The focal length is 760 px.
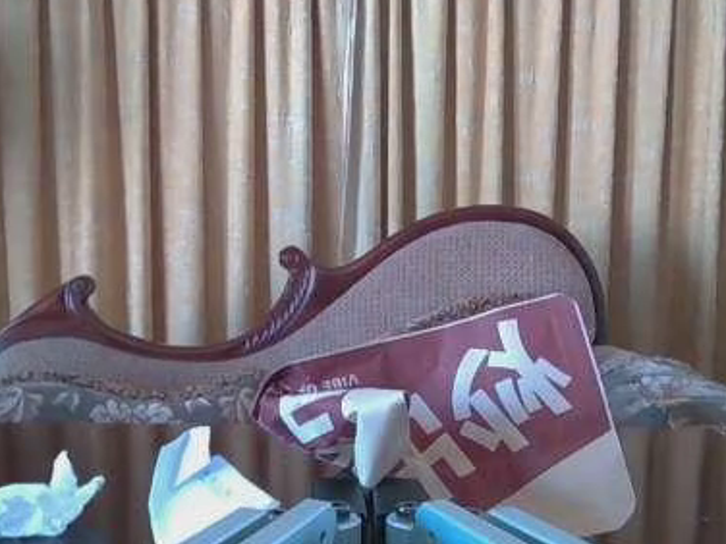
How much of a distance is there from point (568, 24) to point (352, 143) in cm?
80.0

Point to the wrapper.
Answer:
(470,409)

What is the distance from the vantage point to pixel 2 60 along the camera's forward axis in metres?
2.422

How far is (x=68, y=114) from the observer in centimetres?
244.1

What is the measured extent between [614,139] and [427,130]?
0.610 meters

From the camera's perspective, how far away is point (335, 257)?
2470 mm

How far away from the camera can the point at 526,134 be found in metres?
2.524

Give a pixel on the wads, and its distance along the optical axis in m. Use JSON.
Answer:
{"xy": [35, 508], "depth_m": 0.484}

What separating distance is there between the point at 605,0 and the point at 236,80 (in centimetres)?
120.2

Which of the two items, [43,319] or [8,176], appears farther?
[8,176]

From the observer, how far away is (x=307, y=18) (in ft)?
7.974

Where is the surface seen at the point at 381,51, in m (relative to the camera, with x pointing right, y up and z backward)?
(0.056, 0.704, -2.462)

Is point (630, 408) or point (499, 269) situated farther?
point (499, 269)

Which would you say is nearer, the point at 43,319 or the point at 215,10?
the point at 43,319

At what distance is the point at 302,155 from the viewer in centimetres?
243.0

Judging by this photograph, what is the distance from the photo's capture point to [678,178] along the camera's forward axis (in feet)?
8.384

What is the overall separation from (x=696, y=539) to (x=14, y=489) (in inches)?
18.08

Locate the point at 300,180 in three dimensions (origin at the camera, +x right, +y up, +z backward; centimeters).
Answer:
(-20.2, 29.1, -243.1)

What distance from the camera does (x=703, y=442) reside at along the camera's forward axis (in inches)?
28.92
